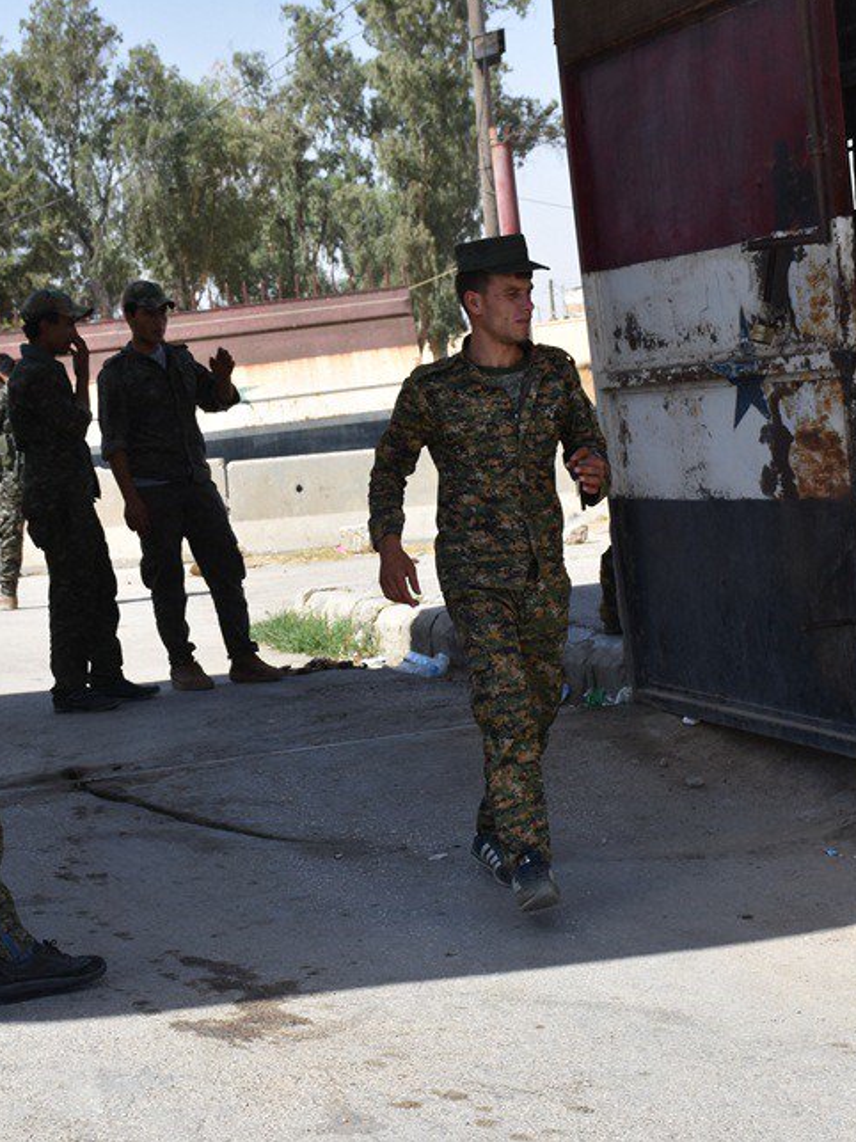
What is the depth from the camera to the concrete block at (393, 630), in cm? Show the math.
Edges: (390, 603), (390, 666)
True size across the line of sight ~ 36.0 cm
Apparent size = 666 - 603 = 63 px
Focal length ~ 1770 px
Distance = focal length * true size / apparent size = 1770 * 36.0 / 63 = 1011.4 cm
